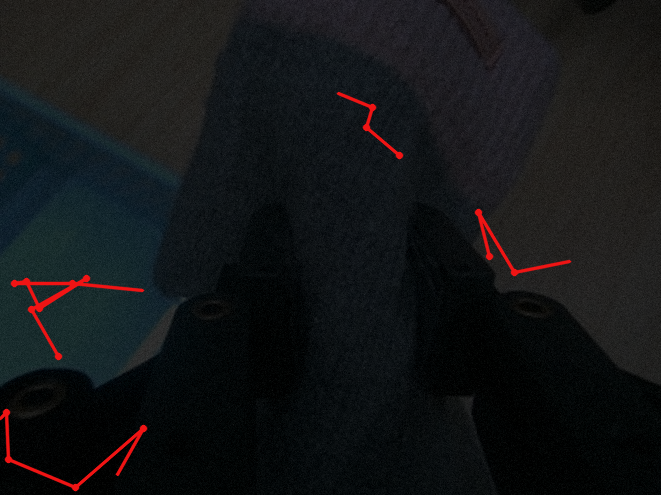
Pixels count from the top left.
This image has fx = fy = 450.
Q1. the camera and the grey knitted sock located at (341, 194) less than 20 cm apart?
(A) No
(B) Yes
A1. (B)

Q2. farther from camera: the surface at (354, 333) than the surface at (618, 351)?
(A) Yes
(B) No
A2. (B)

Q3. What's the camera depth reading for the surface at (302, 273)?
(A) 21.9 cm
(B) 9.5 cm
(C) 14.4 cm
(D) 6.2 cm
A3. (B)

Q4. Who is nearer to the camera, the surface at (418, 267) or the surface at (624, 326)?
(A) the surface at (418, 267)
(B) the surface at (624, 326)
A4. (A)

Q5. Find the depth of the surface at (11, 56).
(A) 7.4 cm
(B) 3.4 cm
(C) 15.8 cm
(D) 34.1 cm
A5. (D)

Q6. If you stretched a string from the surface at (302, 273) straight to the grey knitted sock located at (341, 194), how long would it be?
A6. 1.9 cm.

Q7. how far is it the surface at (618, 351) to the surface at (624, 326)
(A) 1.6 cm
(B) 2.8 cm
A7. (A)

